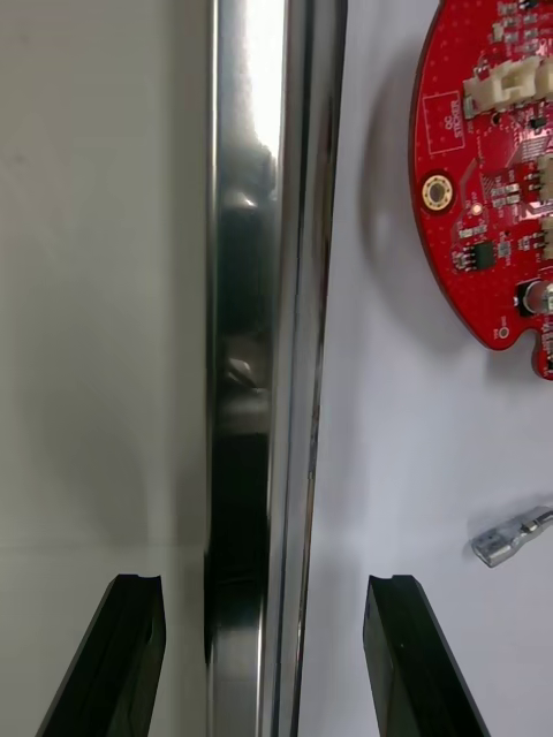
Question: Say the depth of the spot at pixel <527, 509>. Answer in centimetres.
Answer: 11.9

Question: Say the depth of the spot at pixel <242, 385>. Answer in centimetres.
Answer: 7.2

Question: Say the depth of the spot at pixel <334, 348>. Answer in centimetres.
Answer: 10.2

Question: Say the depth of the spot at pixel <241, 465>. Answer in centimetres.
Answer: 7.6

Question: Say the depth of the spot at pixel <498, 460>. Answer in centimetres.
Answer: 11.4

